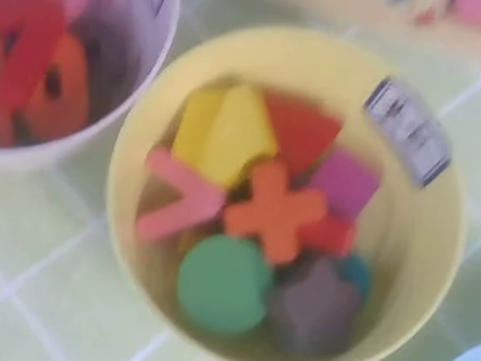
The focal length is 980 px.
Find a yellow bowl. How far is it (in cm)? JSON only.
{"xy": [411, 226], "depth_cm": 35.5}
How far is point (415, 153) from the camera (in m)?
0.35
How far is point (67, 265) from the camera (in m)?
0.36
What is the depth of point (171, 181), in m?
0.35
